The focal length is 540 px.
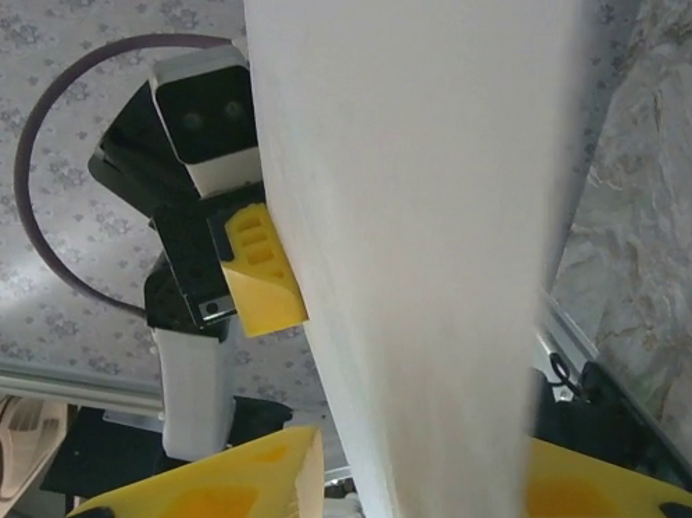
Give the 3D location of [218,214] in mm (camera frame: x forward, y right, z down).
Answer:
(241, -55, -20)

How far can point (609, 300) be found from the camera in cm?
57.6

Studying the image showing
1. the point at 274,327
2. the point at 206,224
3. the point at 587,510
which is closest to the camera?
the point at 587,510

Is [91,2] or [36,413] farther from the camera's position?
[36,413]

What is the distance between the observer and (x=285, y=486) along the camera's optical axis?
7.0 cm

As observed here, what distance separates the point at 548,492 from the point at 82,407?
918mm

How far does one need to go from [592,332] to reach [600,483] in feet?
1.95

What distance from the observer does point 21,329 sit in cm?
83.1

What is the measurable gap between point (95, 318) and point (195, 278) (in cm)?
62.8

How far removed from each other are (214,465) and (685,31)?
2.036 feet

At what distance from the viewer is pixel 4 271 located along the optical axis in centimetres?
80.0

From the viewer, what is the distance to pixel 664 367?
0.47m

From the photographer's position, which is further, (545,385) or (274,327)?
(545,385)

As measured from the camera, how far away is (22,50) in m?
0.70

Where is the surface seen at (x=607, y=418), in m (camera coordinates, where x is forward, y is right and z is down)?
(0.499, 0.247, 0.151)

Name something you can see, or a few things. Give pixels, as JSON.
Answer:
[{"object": "paper", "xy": [421, 186]}]

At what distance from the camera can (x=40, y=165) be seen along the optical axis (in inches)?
29.66

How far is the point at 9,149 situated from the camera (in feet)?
2.43
